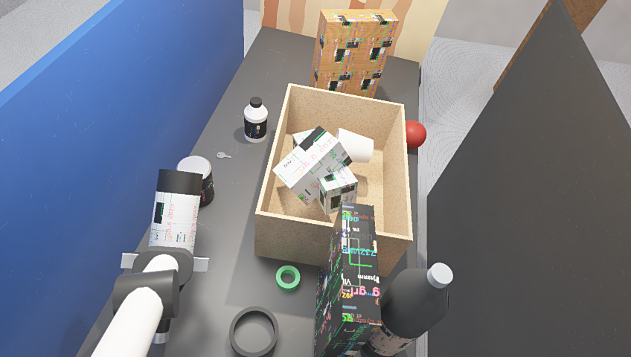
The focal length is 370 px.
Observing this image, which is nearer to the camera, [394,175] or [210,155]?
[394,175]

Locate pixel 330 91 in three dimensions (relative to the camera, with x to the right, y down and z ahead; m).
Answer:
(0.037, -0.220, 0.933)

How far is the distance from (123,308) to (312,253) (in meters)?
0.46

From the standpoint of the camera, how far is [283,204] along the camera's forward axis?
901mm

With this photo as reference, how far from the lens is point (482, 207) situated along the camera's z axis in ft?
4.32

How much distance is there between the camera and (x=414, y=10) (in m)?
1.25

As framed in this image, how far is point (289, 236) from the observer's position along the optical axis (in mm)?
729

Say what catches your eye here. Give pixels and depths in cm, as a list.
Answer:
- cup [356,146]: 86.6 cm
- box [312,163]: 70.2 cm

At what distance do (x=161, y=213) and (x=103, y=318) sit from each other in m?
0.25

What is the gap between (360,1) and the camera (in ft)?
4.14

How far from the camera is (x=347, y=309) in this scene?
48.5 cm

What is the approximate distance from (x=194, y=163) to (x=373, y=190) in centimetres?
45.3

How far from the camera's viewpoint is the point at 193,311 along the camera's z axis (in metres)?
0.72

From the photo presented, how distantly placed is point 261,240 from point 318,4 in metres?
0.93

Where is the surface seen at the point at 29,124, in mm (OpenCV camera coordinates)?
(-414, -78, 531)

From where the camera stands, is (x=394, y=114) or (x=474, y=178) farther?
(x=474, y=178)

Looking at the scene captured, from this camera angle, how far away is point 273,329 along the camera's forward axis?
719 mm

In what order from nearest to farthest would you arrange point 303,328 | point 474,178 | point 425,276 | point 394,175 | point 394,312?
1. point 425,276
2. point 394,312
3. point 303,328
4. point 394,175
5. point 474,178
